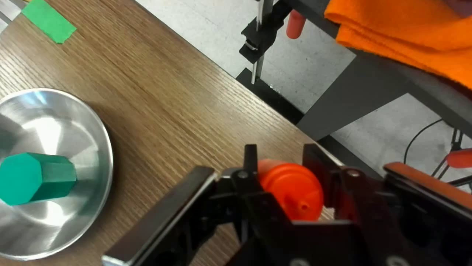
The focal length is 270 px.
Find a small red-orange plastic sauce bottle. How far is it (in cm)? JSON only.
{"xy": [295, 188], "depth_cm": 13.3}
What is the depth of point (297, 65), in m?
1.133
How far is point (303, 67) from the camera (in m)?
1.131
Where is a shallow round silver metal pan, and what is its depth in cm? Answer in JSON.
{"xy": [92, 147], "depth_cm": 24.8}
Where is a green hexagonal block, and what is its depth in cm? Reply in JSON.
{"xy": [22, 181], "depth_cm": 20.4}
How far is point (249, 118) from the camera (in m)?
0.247
